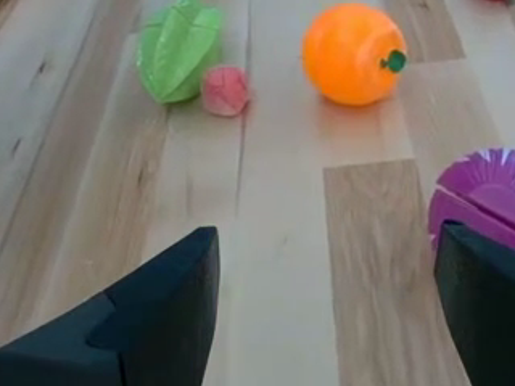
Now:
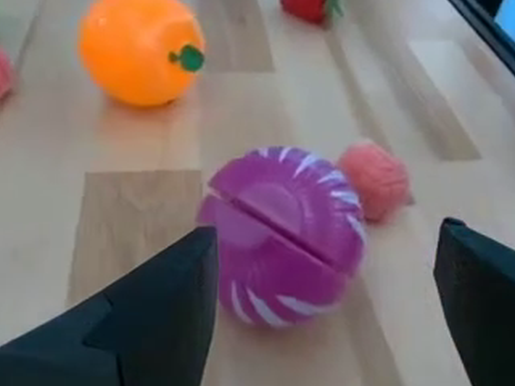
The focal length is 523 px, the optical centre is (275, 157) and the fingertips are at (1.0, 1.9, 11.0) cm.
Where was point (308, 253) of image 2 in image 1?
out of view
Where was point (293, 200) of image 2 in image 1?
out of view
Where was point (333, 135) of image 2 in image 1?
out of view
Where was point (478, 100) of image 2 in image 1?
out of view
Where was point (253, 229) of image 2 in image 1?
[487, 223]
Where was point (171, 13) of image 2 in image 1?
[378, 26]
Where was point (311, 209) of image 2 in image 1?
out of view
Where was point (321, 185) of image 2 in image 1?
out of view
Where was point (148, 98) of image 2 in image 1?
[363, 99]
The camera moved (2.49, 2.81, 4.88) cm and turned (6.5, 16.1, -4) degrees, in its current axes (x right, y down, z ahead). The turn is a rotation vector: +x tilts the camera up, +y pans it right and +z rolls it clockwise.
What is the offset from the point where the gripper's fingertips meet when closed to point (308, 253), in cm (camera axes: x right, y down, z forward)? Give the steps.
Match in image 1: out of view, so can't triangulate
Depth by eye ≈ 14.5 cm
Right of the camera = (x - centre x) × depth / focal length = (308 - 275) × 14.5 / 523 = 0.9 cm
Down from the camera = (y - centre y) × depth / focal length = (253 - 157) × 14.5 / 523 = 2.7 cm
From the fingertips = (right, down, depth) - fingertips = (0.9, 2.7, 14.5) - (1.0, 1.9, 11.0) = (-0.1, 0.8, 3.5) cm
Between the fingers? no
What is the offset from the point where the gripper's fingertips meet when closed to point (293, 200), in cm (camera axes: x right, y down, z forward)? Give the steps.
Match in image 1: out of view, so can't triangulate
Depth by eye ≈ 14.9 cm
Right of the camera = (x - centre x) × depth / focal length = (293 - 275) × 14.9 / 523 = 0.5 cm
Down from the camera = (y - centre y) × depth / focal length = (200 - 157) × 14.9 / 523 = 1.2 cm
From the fingertips = (right, down, depth) - fingertips = (0.5, 1.2, 14.9) - (1.0, 1.9, 11.0) = (-0.5, -0.7, 3.9) cm
Between the fingers? no
